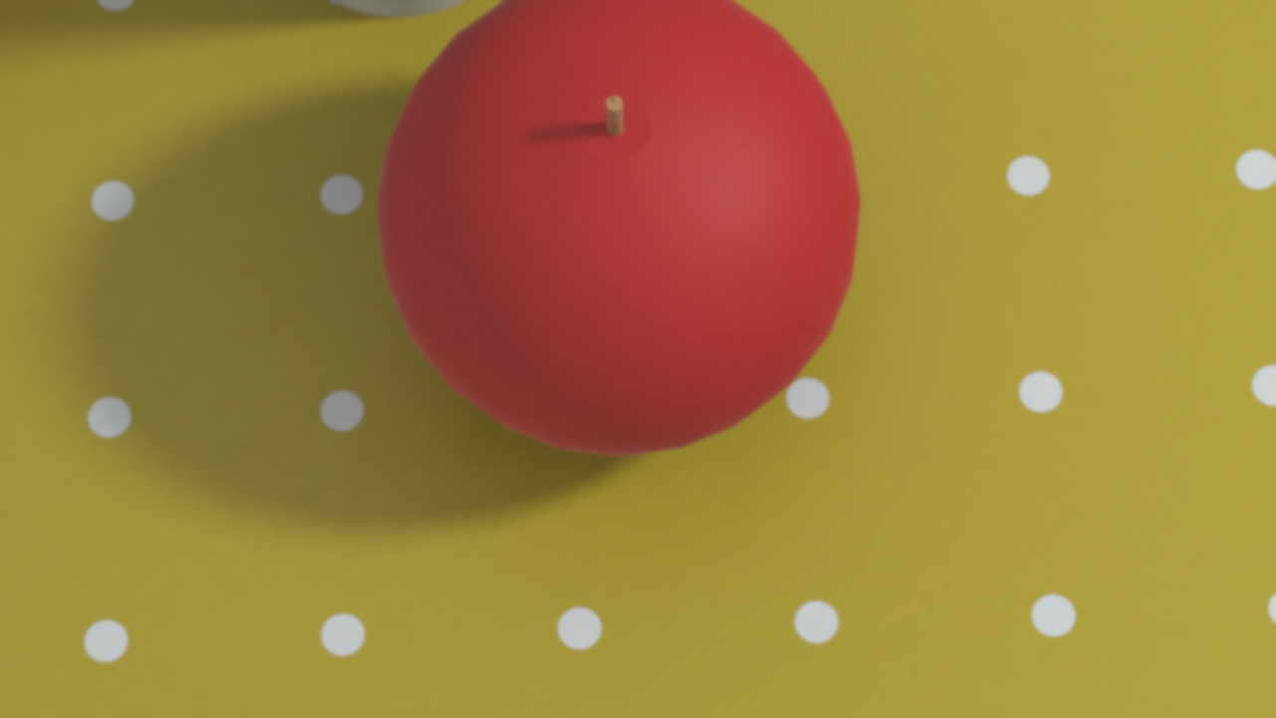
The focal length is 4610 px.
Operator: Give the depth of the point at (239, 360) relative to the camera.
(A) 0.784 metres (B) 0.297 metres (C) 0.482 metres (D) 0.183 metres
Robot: A
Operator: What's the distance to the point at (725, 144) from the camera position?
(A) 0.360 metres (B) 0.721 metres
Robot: B
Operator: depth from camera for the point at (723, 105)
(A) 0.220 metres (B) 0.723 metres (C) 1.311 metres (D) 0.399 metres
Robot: B
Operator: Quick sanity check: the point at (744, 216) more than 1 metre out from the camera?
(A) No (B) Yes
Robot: A
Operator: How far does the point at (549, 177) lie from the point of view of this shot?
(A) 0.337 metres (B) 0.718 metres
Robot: B
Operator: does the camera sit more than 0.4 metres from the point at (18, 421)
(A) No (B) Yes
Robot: B
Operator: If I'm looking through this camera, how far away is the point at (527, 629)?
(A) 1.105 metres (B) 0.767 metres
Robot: B
